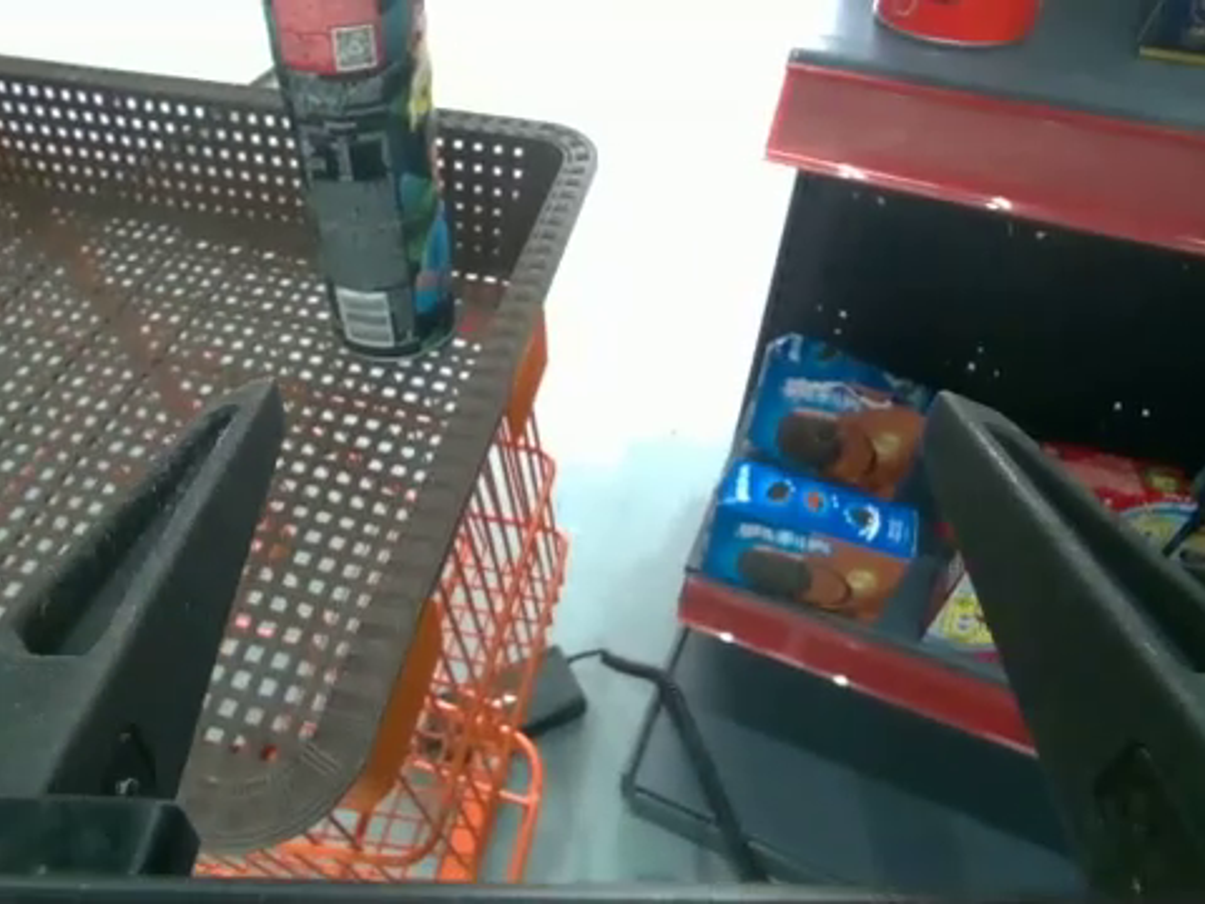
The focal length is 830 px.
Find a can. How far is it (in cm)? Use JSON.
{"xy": [350, 41], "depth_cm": 28.3}
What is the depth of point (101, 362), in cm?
41.1
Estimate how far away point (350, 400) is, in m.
0.388
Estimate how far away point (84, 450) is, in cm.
37.6
